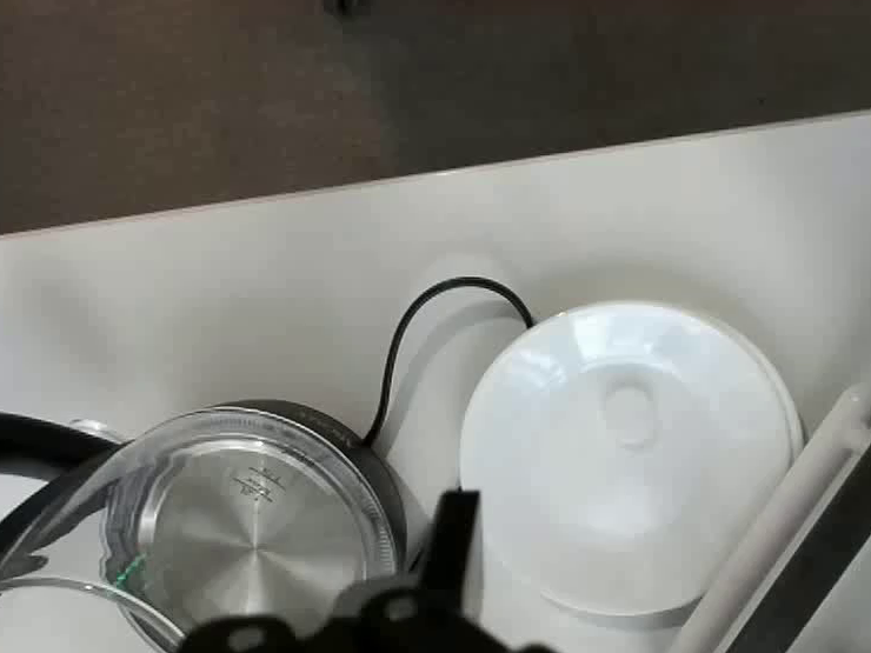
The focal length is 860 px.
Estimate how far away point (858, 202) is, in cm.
42.2
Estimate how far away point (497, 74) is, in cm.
114.6
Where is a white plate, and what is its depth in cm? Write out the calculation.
Position in the image: (630, 412)
Endpoints: (526, 581), (706, 317)
Apparent size = √((706 - 526)² + (581 - 317)²) = 320 px
Physical size ≈ 17.3 cm
Depth = focal length × physical size / apparent size = 860 × 17.3 / 320 = 46.5 cm
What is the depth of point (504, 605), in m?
0.505
